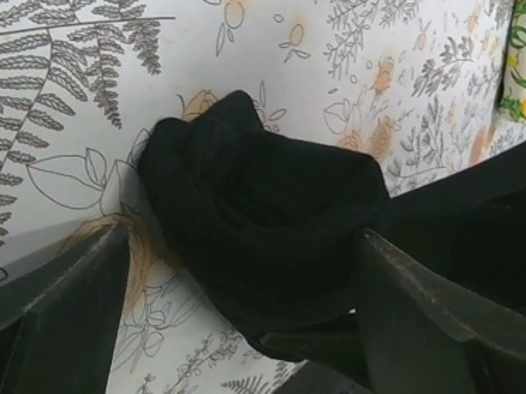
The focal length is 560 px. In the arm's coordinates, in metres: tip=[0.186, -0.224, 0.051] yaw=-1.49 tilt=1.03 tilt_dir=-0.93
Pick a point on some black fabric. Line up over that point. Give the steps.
Black fabric: pixel (260, 211)
Where the gripper would land: (217, 232)
Error right in the image ≈ 0.015 m
Error up in the image ≈ 0.001 m
Image right, in the arm's axes = (cos(yaw), sin(yaw)) = (cos(-1.49), sin(-1.49)) = (0.081, -0.997)
Image up, in the arm's axes = (-sin(yaw), cos(yaw)) = (0.997, 0.081)
Move = error right × image right + error up × image up = 0.015 × (0.081, -0.997) + 0.001 × (0.997, 0.081) = (0.002, -0.015) m
Target = tip + move = (0.186, -0.224) + (0.002, -0.015) = (0.188, -0.239) m
Length of the move = √(0.002² + (-0.015)²) = 0.015 m
Lined up to begin with (within 0.02 m)? 0.015 < 0.02, so yes
